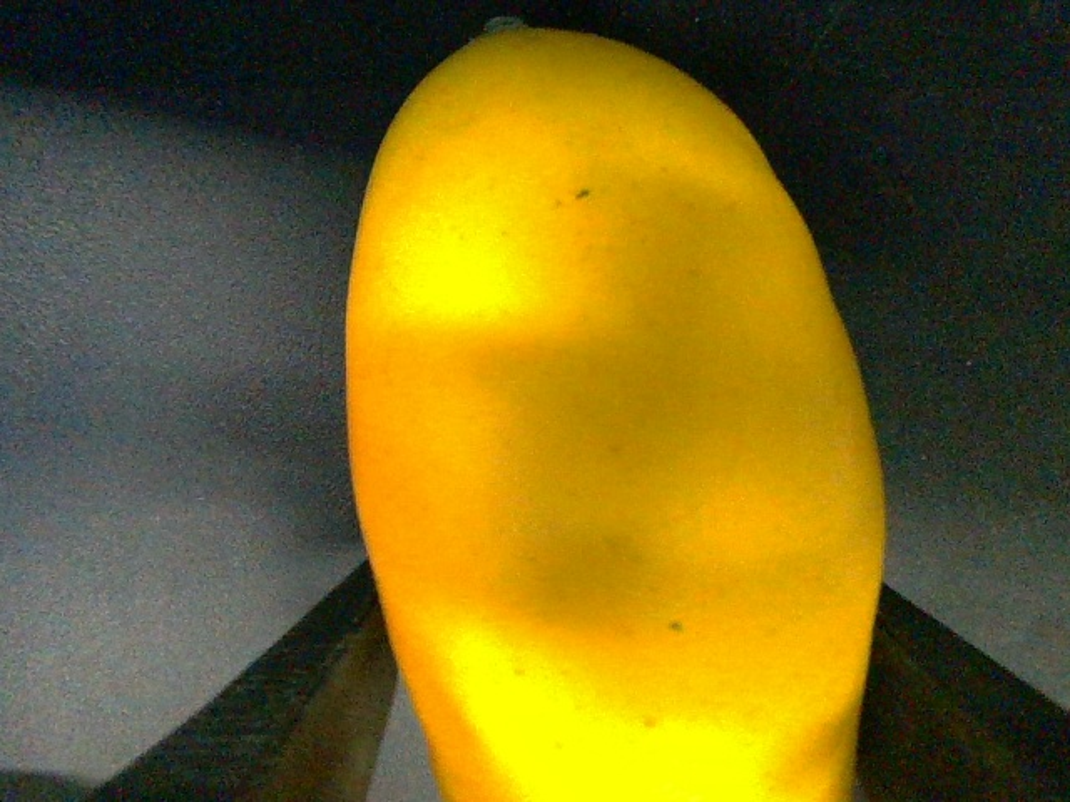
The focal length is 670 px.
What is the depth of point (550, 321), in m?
0.061
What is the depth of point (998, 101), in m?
0.100
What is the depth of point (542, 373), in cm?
6.2
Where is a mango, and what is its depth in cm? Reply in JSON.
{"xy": [619, 433], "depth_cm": 6.1}
